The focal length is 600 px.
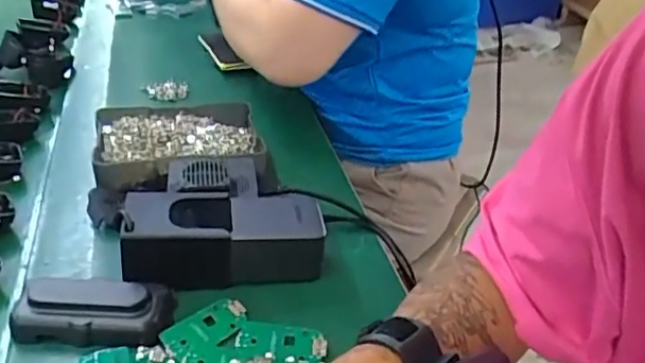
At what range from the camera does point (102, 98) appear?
2.508ft

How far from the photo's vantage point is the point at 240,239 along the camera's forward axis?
1.505 feet

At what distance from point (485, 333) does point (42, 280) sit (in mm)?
318

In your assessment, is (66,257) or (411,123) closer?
(66,257)

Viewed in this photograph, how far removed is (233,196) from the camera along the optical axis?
0.501m

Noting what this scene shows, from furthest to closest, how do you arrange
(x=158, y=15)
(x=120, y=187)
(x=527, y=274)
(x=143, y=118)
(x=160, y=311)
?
(x=158, y=15) → (x=143, y=118) → (x=120, y=187) → (x=160, y=311) → (x=527, y=274)

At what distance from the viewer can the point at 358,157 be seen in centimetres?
80.3

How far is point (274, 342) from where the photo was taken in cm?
43.3

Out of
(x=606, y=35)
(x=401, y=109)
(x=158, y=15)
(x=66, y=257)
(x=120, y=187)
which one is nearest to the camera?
(x=66, y=257)

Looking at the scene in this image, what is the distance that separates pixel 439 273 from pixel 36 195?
39.7 centimetres

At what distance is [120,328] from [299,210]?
0.163 meters

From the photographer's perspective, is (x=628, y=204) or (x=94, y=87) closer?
(x=628, y=204)

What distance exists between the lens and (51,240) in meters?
0.509

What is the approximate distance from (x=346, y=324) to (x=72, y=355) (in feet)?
0.635

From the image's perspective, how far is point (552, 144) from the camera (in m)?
0.359

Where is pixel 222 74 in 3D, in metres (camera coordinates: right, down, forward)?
(-0.139, -0.148, 0.836)

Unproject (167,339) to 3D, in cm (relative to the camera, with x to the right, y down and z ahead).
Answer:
(-11.0, 11.2, 42.7)

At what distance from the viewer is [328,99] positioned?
31.52 inches

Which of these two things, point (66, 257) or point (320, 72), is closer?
point (66, 257)

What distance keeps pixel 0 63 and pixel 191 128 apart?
33.7 centimetres

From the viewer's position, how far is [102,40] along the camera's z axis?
93.3cm

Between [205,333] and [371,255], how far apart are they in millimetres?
162

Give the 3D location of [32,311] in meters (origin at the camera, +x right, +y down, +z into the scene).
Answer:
(-0.202, 0.090, 0.418)
